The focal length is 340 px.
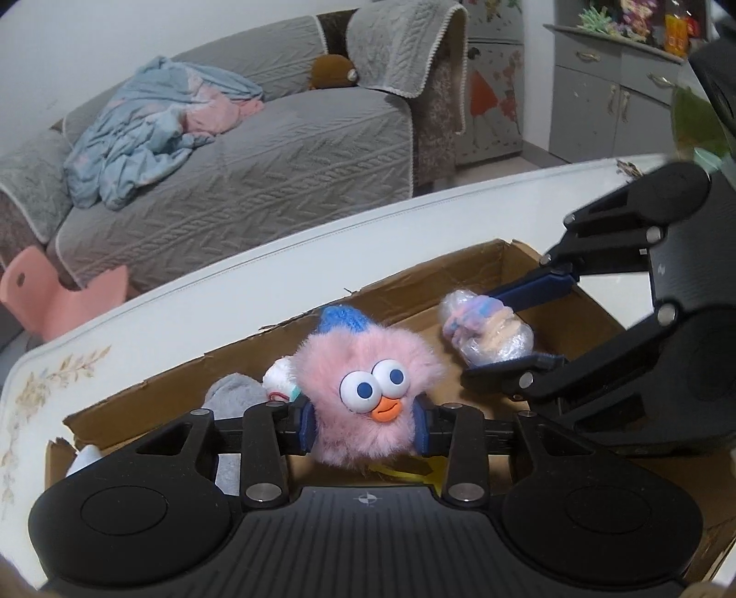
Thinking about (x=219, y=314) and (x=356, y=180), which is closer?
(x=219, y=314)

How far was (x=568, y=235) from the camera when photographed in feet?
0.487

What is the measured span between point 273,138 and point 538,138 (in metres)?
1.175

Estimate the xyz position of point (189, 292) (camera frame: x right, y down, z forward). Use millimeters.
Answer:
(-164, -19, 288)

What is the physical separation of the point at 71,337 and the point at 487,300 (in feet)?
1.314

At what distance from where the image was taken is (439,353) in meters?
0.204

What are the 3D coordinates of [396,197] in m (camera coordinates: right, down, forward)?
(0.093, -0.374, 1.076)

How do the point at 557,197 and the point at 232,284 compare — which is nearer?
the point at 232,284

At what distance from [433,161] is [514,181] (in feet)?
2.684

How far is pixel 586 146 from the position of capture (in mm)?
1057

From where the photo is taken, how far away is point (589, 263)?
13.6 cm

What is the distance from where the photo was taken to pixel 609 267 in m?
0.128

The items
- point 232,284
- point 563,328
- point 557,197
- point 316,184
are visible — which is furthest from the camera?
point 316,184

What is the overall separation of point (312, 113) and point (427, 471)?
3.393 feet

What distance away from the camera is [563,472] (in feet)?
0.197

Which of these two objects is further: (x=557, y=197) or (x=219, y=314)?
(x=557, y=197)

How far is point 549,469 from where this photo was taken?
6.2cm

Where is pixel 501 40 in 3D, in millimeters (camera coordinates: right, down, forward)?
(545, -1106, 995)

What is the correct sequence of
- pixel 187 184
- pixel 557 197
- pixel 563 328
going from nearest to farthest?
pixel 563 328
pixel 557 197
pixel 187 184

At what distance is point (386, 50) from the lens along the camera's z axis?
0.821m

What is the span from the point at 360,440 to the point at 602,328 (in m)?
0.133

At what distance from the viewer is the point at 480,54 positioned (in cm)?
102.1

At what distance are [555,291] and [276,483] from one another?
0.149 m
